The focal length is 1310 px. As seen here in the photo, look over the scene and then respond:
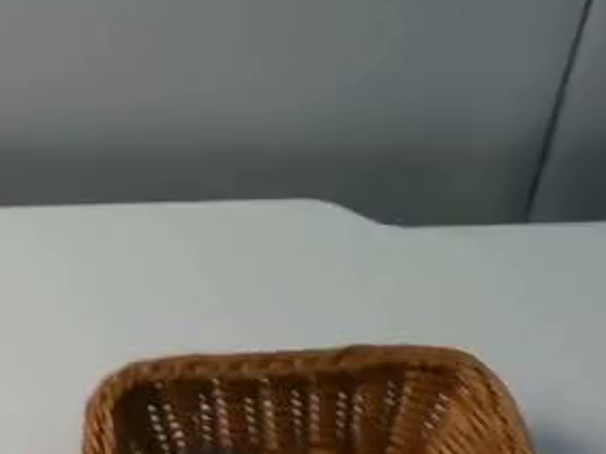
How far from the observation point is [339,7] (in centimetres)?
77.1

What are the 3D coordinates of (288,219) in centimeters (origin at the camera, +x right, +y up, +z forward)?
(-0.9, 0.5, 80.8)

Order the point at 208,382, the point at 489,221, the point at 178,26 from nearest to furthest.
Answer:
the point at 208,382
the point at 178,26
the point at 489,221

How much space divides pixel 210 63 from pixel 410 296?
18.2cm

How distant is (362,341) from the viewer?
738 millimetres

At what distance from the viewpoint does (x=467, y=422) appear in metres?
0.637

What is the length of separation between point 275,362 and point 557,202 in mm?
341

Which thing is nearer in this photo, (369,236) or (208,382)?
(208,382)

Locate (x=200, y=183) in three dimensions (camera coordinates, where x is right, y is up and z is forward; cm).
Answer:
(-6.7, 2.9, 85.7)

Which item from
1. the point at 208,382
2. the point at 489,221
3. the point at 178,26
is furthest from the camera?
the point at 489,221

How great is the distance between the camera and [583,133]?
869 millimetres

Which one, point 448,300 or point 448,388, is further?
point 448,300

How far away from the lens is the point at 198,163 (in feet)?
2.772

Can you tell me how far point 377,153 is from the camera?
2.813ft

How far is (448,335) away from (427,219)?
17.2 cm

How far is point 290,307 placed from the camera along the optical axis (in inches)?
29.64

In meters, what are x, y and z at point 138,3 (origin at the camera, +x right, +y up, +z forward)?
(-0.095, 0.129, 0.748)

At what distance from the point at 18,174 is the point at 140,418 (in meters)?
0.264

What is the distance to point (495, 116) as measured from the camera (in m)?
0.850

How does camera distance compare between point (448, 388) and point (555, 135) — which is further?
point (555, 135)

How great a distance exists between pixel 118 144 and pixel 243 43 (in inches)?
4.27

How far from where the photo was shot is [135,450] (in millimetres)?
622

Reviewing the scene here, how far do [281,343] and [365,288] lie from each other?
6.7cm
